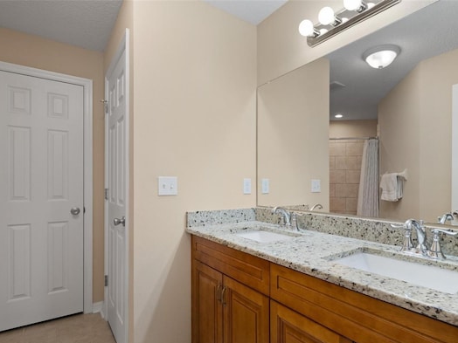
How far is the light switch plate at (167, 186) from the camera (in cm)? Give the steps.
Endpoints: (167, 176), (167, 195)
Physical size ≈ 12.1 cm
Size in the image = 195 − 176 = 19 px
Focal length ≈ 280 px
Depth = focal length × physical size / size in the image = 280 × 12.1 / 19 = 178.3 cm
